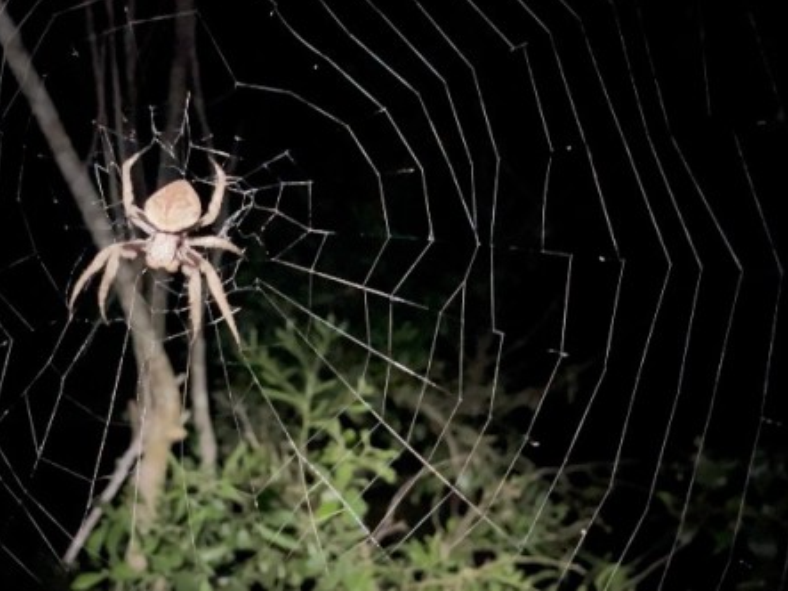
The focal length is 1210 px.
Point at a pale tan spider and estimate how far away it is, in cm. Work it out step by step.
Location: (168, 244)
Opposite edges: (123, 209), (239, 333)
Apparent size = √((239 - 123)² + (333 - 209)²) = 170 px
Physical size ≈ 5.0 cm
Distance from the camera = focal length · physical size / apparent size = 1210 · 5.0 / 170 = 35.6 cm
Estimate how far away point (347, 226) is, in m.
0.38
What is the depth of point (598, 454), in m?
0.37
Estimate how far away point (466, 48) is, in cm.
34.8
